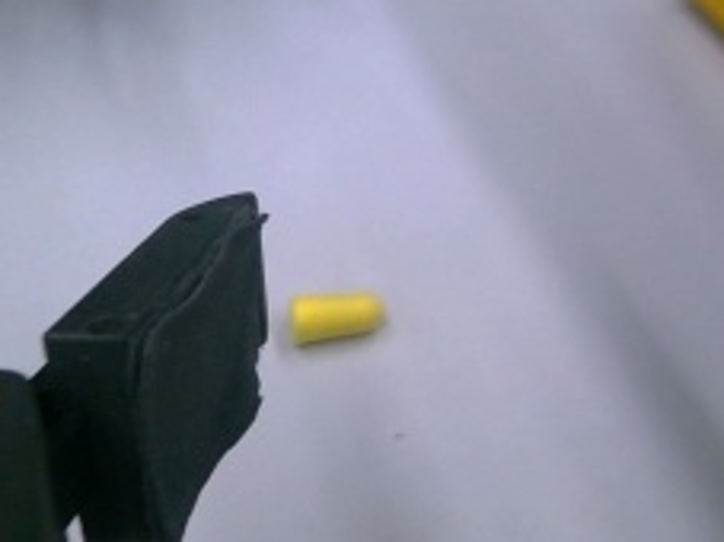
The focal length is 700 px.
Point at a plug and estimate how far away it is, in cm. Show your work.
Location: (336, 320)
Endpoints: (287, 321), (382, 315)
Apparent size = sqrt((382 - 287)^2 + (321 - 315)^2) = 95 px
Actual size: about 2.5 cm
Depth = focal length * actual size / apparent size = 700 * 2.5 / 95 = 18.4 cm
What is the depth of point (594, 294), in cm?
20.9
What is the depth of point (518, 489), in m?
0.17
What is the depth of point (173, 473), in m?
0.07
